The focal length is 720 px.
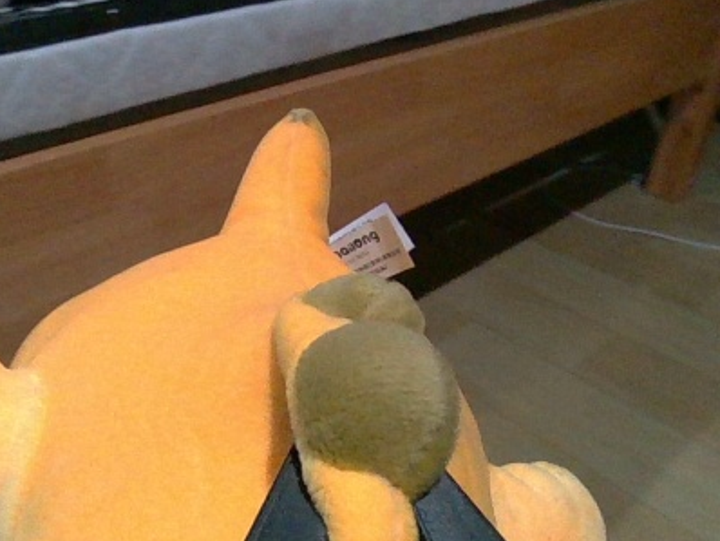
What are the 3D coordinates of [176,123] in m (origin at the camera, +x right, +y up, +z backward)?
(-0.140, 0.112, -0.536)

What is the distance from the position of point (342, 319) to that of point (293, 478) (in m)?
0.029

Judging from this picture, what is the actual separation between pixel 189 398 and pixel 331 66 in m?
0.604

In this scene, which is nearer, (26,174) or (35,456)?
(35,456)

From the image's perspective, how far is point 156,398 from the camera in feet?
0.436

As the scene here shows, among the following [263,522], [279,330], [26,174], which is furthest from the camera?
[26,174]

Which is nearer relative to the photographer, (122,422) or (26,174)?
(122,422)

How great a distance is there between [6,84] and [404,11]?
1.335 ft

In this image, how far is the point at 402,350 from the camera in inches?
3.27

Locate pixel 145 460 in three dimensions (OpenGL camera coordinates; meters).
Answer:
(-0.037, -0.033, -0.122)

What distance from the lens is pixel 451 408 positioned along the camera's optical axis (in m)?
0.080

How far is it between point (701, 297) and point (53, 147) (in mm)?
1131

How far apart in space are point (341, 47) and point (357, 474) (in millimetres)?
628

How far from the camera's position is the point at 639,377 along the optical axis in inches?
42.94

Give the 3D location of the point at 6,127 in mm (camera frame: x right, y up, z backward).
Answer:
(-235, 95, -456)

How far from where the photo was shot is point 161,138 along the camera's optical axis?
52.9 centimetres

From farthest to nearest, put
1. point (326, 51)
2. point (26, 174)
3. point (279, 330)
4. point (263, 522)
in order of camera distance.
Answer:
point (326, 51)
point (26, 174)
point (279, 330)
point (263, 522)

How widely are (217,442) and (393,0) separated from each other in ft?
2.140

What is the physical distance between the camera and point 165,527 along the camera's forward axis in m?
0.110

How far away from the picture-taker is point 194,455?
0.395 ft

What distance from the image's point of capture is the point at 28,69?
0.452 metres

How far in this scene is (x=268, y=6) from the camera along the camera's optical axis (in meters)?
0.601
